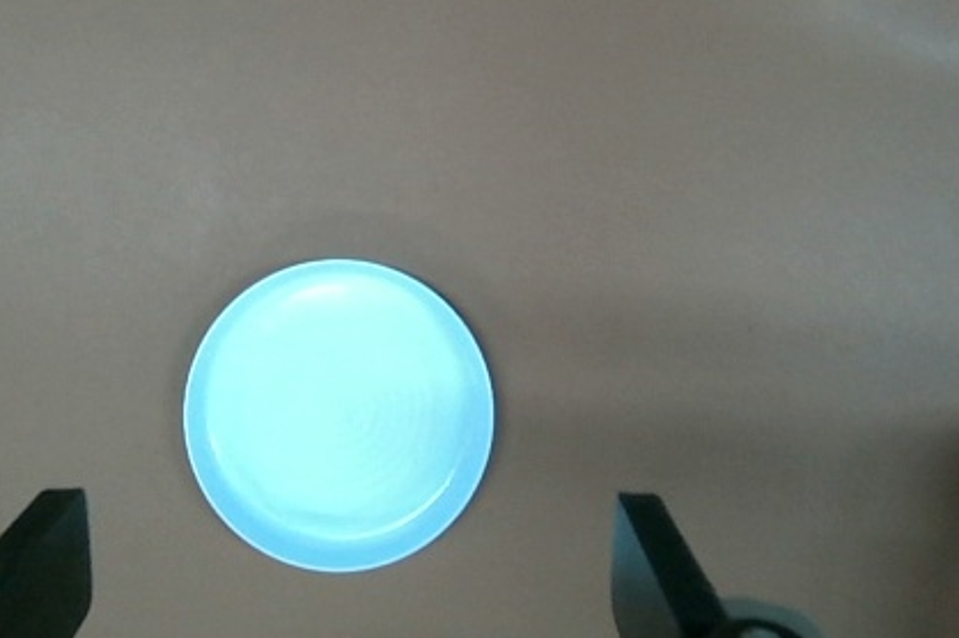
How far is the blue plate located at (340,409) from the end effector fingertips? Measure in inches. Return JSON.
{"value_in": 15.2}
